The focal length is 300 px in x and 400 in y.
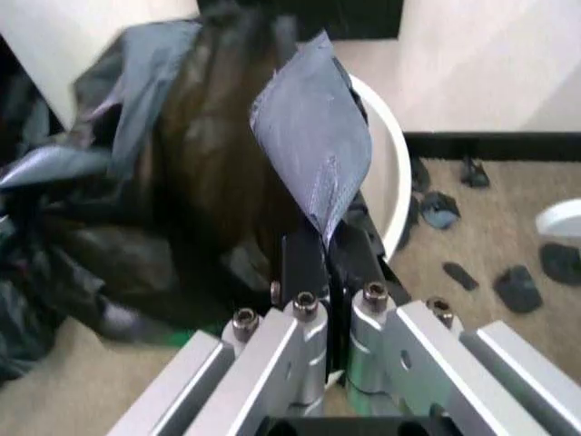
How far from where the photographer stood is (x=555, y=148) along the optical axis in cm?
55.5

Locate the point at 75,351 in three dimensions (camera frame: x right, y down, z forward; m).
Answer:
(-0.370, 0.174, 0.511)

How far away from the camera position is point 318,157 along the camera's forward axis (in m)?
0.11

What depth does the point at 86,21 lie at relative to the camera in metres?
0.53

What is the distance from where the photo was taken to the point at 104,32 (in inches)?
21.28

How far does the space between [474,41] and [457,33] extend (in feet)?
0.10

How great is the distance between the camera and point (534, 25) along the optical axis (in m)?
0.44

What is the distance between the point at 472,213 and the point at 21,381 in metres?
0.82

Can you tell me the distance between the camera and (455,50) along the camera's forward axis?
475 mm

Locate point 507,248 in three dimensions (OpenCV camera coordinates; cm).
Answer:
(37.5, 3.8, 50.0)

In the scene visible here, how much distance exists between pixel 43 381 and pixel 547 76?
921mm

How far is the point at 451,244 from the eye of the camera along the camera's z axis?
512 millimetres

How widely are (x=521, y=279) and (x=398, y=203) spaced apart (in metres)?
0.37

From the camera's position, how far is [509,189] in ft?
1.82

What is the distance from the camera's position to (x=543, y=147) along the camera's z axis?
0.56m

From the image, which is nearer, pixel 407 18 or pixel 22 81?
pixel 407 18

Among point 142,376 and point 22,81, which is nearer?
point 142,376

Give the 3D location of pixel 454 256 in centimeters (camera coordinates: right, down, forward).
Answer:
(28.5, 4.8, 50.2)

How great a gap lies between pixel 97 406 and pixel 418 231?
579 millimetres

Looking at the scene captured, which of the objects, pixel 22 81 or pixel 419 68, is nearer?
pixel 419 68

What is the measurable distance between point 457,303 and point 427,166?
226 mm
